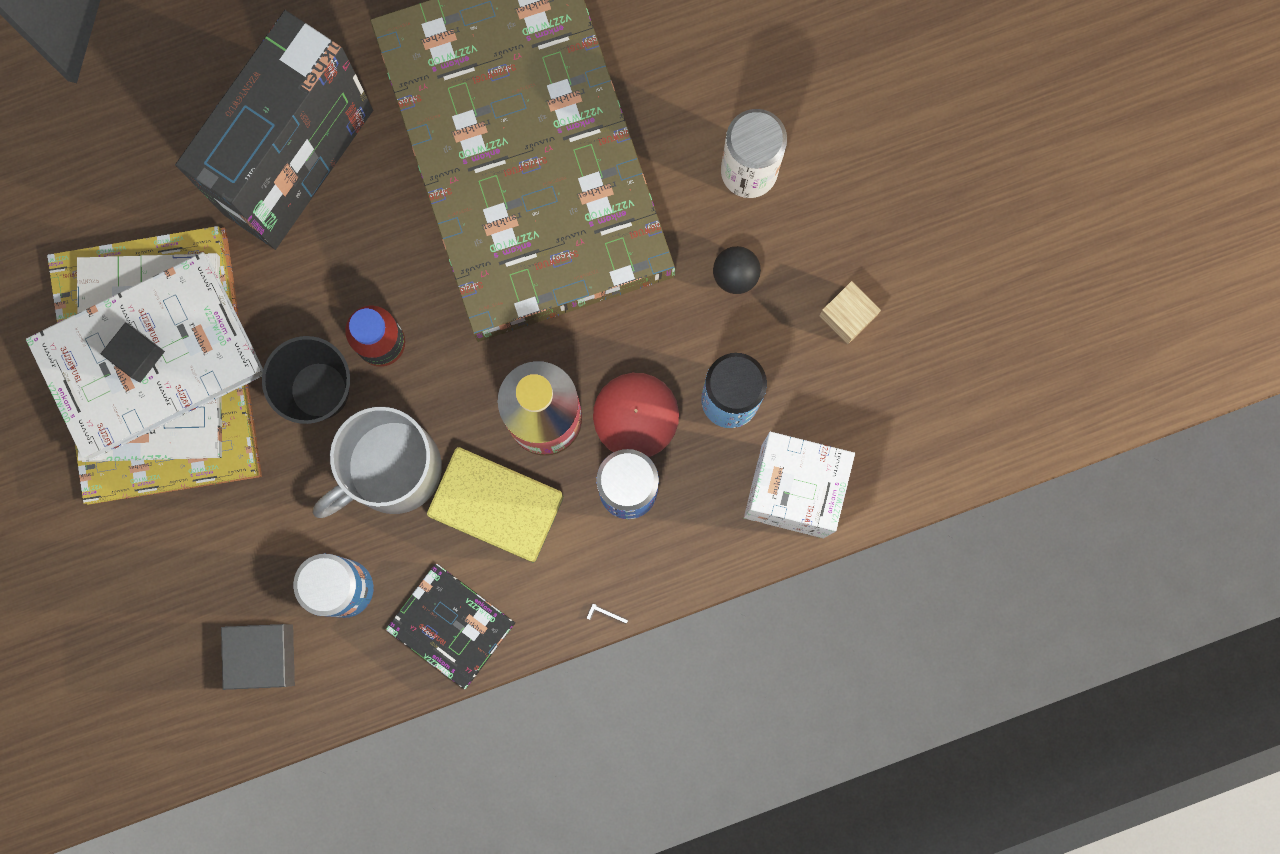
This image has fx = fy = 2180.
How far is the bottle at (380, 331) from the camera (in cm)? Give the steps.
Physical size ≈ 4.4 cm
Edge pixels: (358, 354), (393, 318)
Apparent size = √((393 − 358)² + (354 − 318)²) = 50 px
Distance from the camera = focal length × physical size / apparent size = 2180 × 4.4 / 50 = 191.8 cm
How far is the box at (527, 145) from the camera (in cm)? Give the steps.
Physical size ≈ 18.9 cm
Edge pixels: (423, 180), (622, 115)
Apparent size = √((622 − 423)² + (180 − 115)²) = 209 px
Distance from the camera = focal length × physical size / apparent size = 2180 × 18.9 / 209 = 197.1 cm
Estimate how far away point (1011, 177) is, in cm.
202.4
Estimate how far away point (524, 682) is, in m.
2.857
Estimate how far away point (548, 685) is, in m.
2.857
